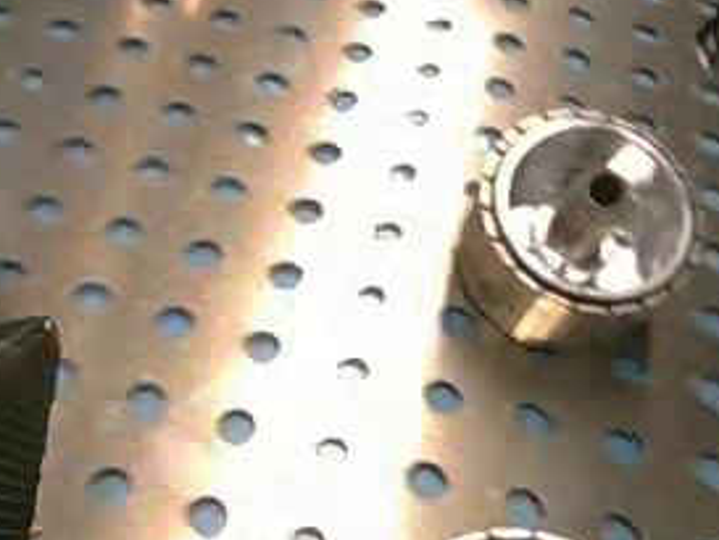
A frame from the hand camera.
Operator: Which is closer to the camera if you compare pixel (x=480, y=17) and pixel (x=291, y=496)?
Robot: pixel (x=291, y=496)
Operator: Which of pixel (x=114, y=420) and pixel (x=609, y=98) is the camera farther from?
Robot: pixel (x=609, y=98)
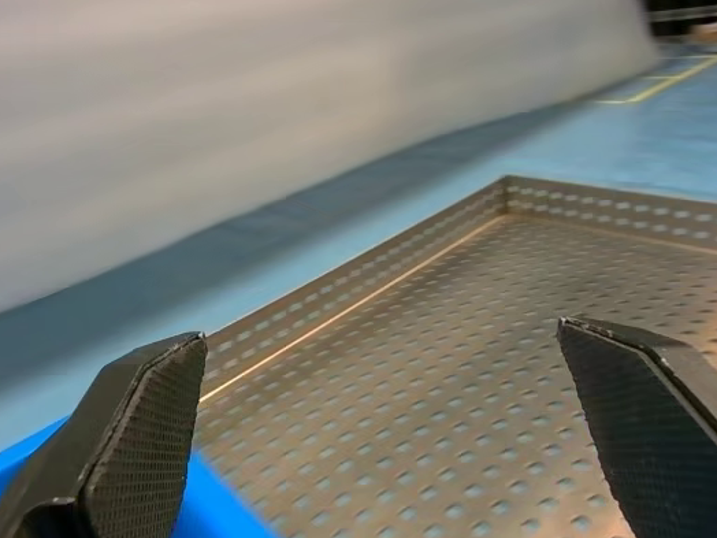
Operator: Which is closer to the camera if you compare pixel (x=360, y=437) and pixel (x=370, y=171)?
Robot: pixel (x=360, y=437)
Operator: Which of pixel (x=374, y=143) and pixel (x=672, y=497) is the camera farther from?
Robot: pixel (x=374, y=143)
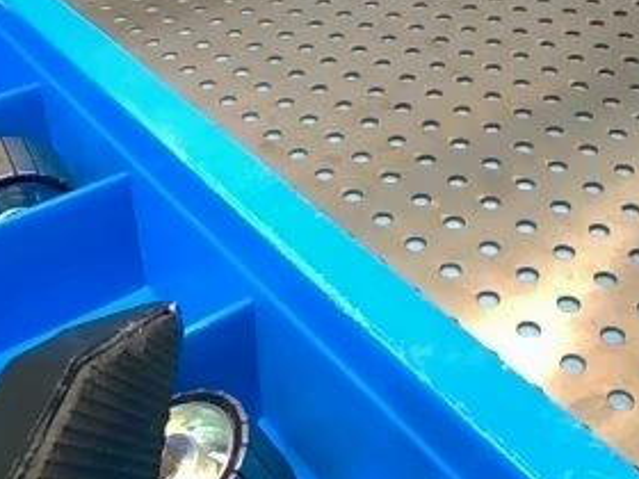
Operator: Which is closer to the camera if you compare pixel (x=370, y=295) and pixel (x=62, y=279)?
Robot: pixel (x=370, y=295)
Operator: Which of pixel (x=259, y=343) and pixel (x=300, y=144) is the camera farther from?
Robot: pixel (x=300, y=144)
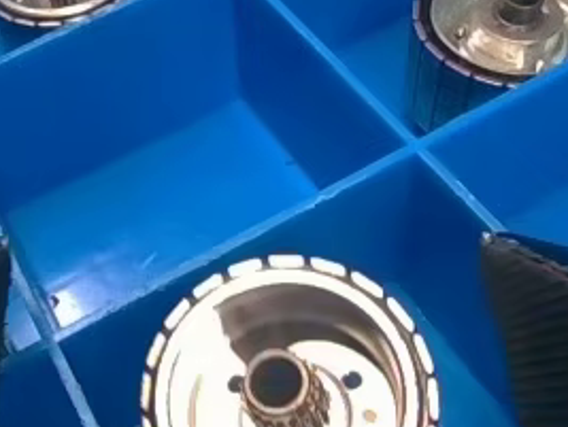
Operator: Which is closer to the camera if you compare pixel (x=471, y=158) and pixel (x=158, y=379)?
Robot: pixel (x=158, y=379)
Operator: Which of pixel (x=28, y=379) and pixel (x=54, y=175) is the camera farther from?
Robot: pixel (x=54, y=175)
